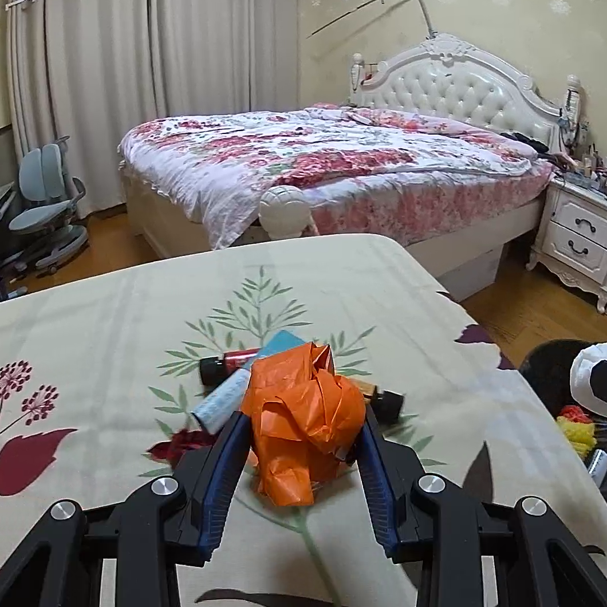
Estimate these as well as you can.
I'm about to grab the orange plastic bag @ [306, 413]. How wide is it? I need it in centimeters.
3 cm
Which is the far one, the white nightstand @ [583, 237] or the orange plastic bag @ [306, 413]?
the white nightstand
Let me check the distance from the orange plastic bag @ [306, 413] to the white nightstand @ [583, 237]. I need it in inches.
76 in
